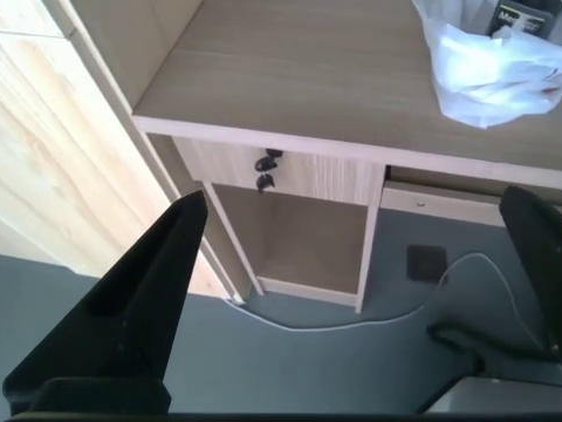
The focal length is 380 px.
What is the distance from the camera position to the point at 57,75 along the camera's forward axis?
0.413 meters

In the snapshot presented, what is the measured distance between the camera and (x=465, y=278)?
95.8 centimetres

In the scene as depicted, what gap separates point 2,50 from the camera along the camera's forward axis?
15.78 inches

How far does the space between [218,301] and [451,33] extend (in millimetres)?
831

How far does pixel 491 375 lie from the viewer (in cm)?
86.1

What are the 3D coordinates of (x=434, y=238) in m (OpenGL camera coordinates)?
(0.426, -0.076, -1.026)

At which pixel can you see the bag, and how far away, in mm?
[504,65], 358 mm

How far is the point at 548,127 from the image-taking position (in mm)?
404

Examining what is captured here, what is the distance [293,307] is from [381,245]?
29.6 cm

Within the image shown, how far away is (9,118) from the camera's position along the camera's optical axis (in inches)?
19.61

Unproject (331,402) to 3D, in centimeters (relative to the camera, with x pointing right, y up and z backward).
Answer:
(11.6, -43.3, -85.2)

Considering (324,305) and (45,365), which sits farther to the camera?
(324,305)

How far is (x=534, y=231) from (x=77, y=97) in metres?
0.458

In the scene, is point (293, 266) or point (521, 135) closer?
point (521, 135)

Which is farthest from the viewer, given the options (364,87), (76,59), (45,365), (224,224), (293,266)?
(293,266)

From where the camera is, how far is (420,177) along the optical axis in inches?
18.31

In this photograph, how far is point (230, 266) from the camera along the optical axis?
0.850 m

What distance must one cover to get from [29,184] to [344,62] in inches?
20.60
